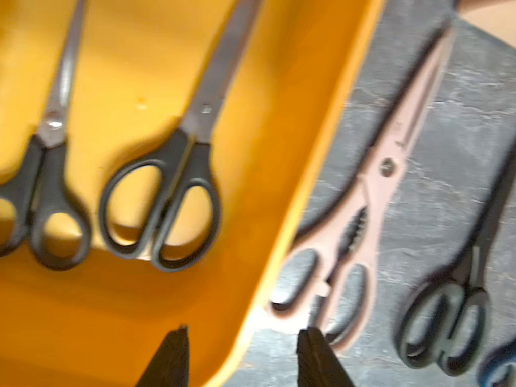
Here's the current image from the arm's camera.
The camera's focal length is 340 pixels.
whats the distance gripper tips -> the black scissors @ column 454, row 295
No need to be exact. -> Approx. 20 cm.
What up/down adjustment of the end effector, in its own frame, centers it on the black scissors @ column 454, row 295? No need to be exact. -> Down: 10 cm.
